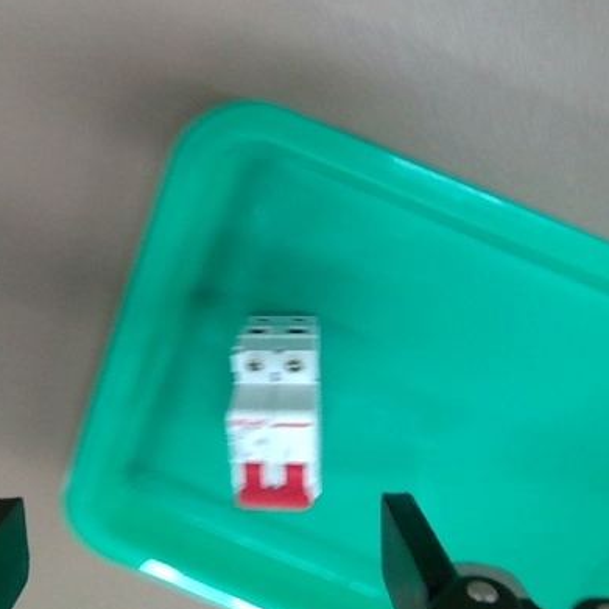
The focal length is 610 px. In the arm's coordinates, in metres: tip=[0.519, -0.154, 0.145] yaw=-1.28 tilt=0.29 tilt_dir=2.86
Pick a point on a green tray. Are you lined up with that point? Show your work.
Green tray: pixel (531, 377)
Going straight down, the gripper lands at: (258, 328)
Error right in the image ≈ 0.130 m
Error up in the image ≈ -0.032 m
Image right, in the arm's axes = (cos(yaw), sin(yaw)) = (cos(-1.28), sin(-1.28)) = (0.287, -0.958)
Image up, in the arm's axes = (-sin(yaw), cos(yaw)) = (0.958, 0.287)
Move = error right · image right + error up · image up = 0.130 · (0.287, -0.958) + (-0.032) · (0.958, 0.287) = (0.007, -0.134) m
Goal = tip + move = (0.519, -0.154) + (0.007, -0.134) = (0.526, -0.288) m
Length of the move = √(0.007² + (-0.134)²) = 0.134 m
Lined up (within 0.02 m)? 0.134 ≥ 0.02, so no
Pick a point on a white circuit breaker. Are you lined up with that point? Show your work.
White circuit breaker: pixel (273, 419)
Going straight down, the gripper lands at: (258, 328)
Error right in the image ≈ 0.011 m
Error up in the image ≈ -0.024 m
Image right, in the arm's axes = (cos(yaw), sin(yaw)) = (cos(-1.28), sin(-1.28)) = (0.287, -0.958)
Image up, in the arm's axes = (-sin(yaw), cos(yaw)) = (0.958, 0.287)
Move = error right · image right + error up · image up = 0.011 · (0.287, -0.958) + (-0.024) · (0.958, 0.287) = (-0.020, -0.017) m
Goal = tip + move = (0.519, -0.154) + (-0.020, -0.017) = (0.499, -0.171) m
Length of the move = √((-0.020)² + (-0.017)²) = 0.026 m
Lined up (within 0.02 m)? 0.026 ≥ 0.02, so no
